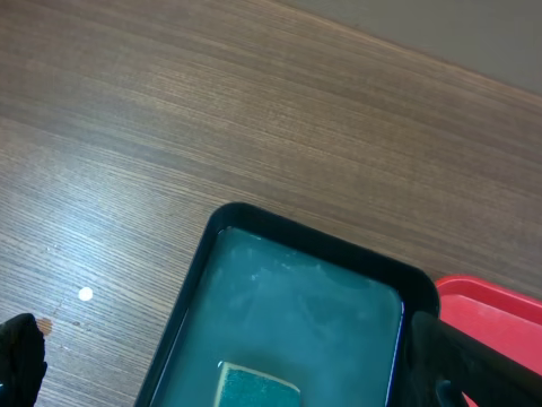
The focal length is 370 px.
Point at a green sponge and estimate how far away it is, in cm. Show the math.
Position in the image: (248, 389)
Endpoints: (218, 384), (293, 384)
Apparent size = 293 - 218 = 75 px
Real size ~ 5.2 cm
Depth = focal length * real size / apparent size = 370 * 5.2 / 75 = 25.7 cm
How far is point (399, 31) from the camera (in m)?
0.427
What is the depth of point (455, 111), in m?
0.394
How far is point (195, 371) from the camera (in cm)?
27.8
